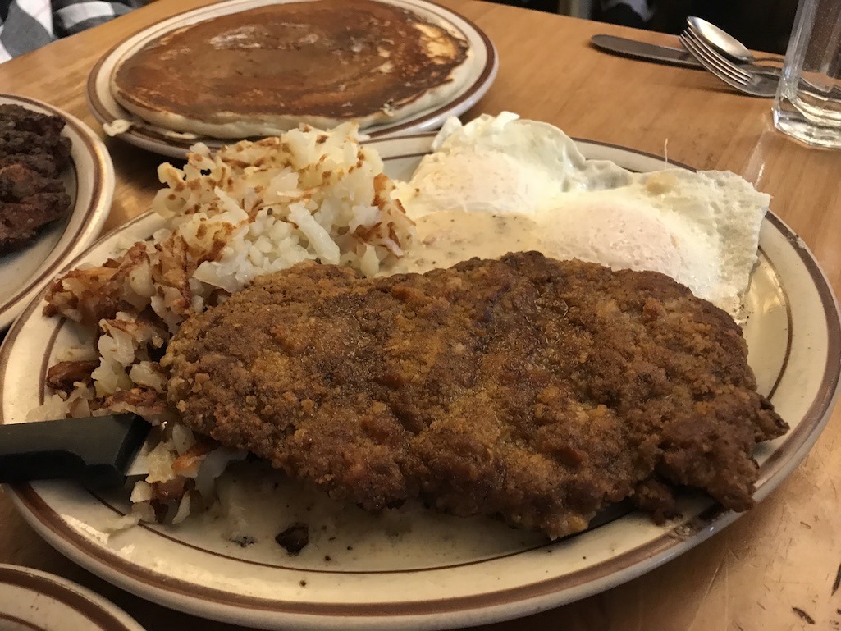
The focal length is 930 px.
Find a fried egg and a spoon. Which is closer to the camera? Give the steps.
Fried egg: pixel (579, 209), depth ≈ 43.3 cm
Spoon: pixel (725, 42), depth ≈ 58.2 cm
Depths: 43.3 < 58.2
Closer to the camera: fried egg
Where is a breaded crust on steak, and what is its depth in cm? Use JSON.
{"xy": [479, 387], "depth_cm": 33.2}
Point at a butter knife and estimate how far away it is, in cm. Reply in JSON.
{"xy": [644, 51], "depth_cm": 60.1}
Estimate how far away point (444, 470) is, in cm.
31.5
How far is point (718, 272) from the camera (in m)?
0.41
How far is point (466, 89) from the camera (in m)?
0.53
